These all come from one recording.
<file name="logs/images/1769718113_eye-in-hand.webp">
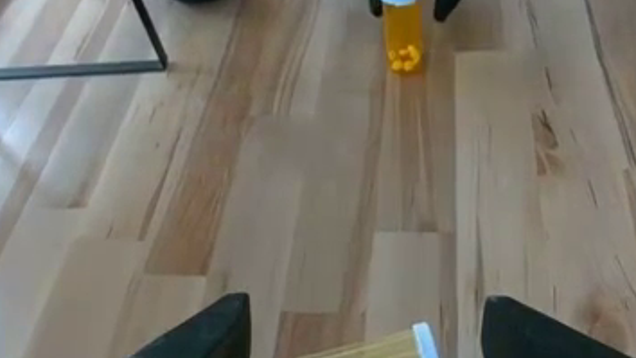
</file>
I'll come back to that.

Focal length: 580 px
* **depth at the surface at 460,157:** 34 cm.
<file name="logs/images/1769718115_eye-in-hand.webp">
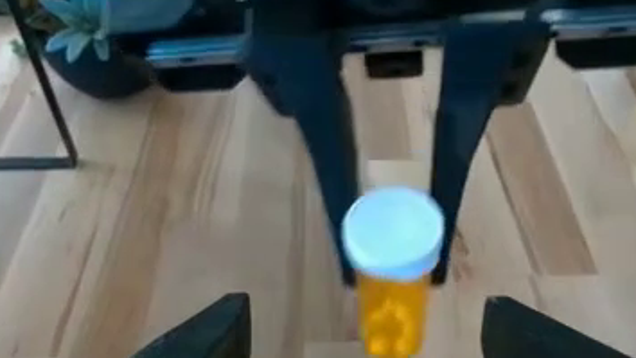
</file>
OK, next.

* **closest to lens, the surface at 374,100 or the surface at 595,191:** The surface at 595,191.
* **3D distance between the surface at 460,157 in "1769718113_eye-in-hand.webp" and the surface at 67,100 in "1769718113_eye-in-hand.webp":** 29 cm.
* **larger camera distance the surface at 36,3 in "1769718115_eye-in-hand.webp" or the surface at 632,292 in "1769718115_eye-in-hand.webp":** The surface at 36,3 in "1769718115_eye-in-hand.webp".
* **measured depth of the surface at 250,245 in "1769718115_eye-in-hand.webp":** 37 cm.
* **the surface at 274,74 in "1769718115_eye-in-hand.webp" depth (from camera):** 19 cm.
